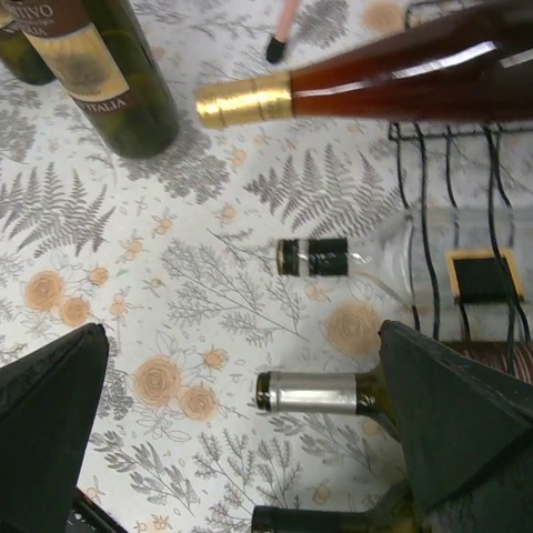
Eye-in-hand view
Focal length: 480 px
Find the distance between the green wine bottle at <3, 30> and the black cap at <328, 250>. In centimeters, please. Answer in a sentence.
Measured point to point, the green wine bottle at <3, 30> and the black cap at <328, 250> are 38.1 cm apart.
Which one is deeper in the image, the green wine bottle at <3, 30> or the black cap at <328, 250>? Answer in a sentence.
Given the black cap at <328, 250> and the green wine bottle at <3, 30>, the farther one from the lens is the green wine bottle.
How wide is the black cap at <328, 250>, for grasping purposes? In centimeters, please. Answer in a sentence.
The estimated width of the black cap at <328, 250> is 2.7 cm.
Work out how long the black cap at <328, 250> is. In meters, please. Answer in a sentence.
The longest side of the black cap at <328, 250> is approximately 0.050 m.
